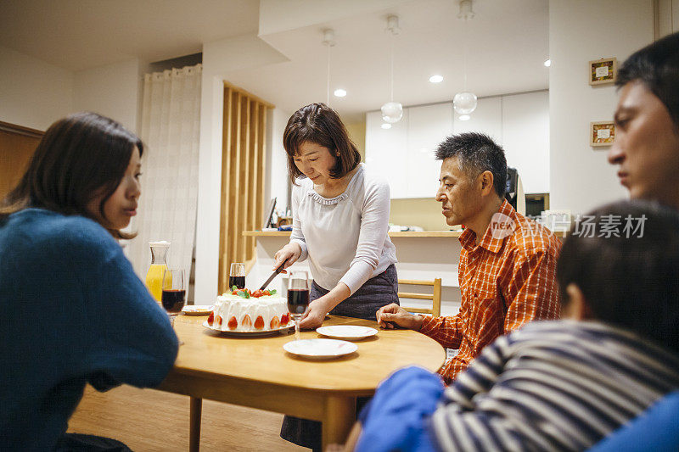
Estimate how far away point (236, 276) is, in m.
1.588
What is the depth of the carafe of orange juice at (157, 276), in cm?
150.3
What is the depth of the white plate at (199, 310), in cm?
160.6
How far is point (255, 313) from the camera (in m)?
1.199
